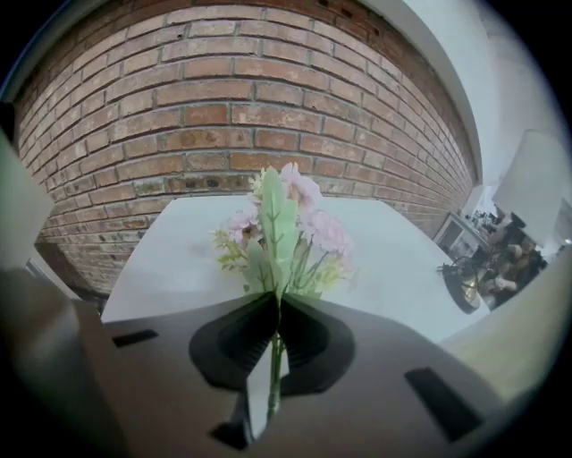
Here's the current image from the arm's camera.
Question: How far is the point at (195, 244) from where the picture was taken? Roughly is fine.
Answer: Approximately 216 millimeters.

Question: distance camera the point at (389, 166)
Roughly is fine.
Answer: Approximately 425 millimeters.

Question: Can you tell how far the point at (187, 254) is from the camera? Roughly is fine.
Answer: Approximately 198 millimeters.

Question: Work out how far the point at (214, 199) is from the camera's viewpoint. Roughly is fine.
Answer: Approximately 346 millimeters.

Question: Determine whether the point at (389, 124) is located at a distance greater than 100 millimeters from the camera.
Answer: Yep.

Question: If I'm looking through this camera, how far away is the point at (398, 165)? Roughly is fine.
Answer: Approximately 428 millimeters.

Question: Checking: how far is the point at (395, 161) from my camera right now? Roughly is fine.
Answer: Approximately 415 millimeters.

